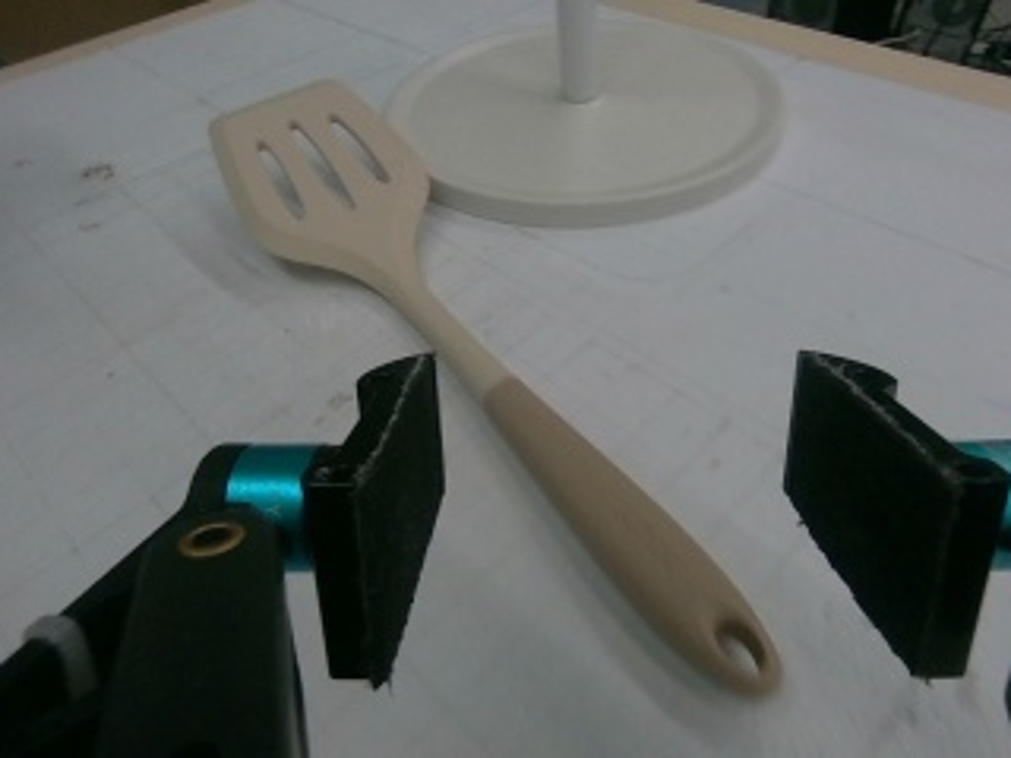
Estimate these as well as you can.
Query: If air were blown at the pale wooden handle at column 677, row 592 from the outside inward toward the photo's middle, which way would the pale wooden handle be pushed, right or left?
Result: Left.
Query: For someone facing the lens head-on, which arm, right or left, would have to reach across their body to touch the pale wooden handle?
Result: Right.
